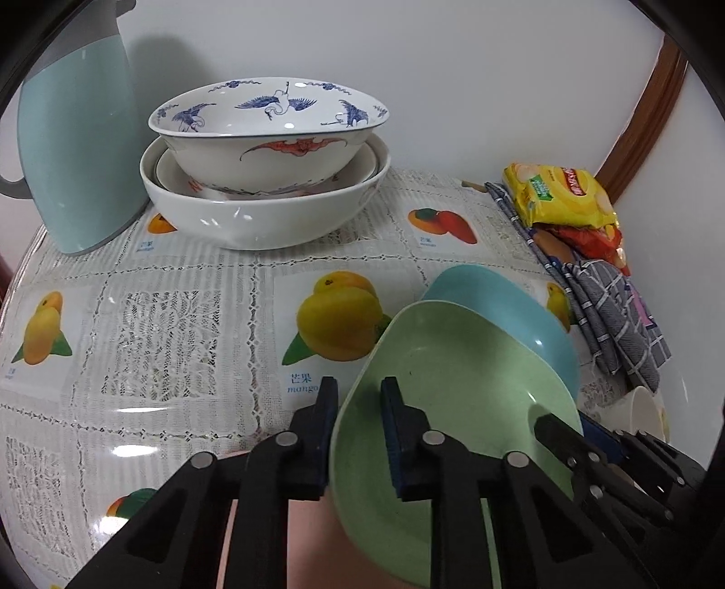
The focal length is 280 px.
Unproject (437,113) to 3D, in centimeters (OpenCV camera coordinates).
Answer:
(10.3, -26.0, 28.0)

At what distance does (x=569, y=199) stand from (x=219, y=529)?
0.45 metres

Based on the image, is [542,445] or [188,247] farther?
[188,247]

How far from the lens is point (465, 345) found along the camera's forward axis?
0.16 metres

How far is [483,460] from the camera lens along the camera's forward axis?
0.217 feet

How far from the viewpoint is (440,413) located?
0.449 feet

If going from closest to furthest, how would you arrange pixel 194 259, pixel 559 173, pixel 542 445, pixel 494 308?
pixel 542 445 < pixel 194 259 < pixel 494 308 < pixel 559 173

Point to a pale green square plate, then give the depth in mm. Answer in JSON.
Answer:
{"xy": [453, 408], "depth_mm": 140}

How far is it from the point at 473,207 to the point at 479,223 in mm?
35

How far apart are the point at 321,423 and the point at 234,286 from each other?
12.7 cm

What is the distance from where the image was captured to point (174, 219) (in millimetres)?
138

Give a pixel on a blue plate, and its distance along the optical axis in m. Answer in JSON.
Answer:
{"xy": [512, 313], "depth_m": 0.198}

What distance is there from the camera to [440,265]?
231mm

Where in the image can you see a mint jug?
(77,159)

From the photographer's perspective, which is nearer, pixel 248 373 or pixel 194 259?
pixel 248 373

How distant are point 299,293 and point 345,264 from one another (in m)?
0.04

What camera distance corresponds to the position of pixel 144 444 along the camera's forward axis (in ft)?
0.35

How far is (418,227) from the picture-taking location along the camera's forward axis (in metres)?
0.26

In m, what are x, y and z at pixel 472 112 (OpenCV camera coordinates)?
(0.156, -0.277, 0.281)

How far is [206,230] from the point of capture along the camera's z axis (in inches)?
5.58
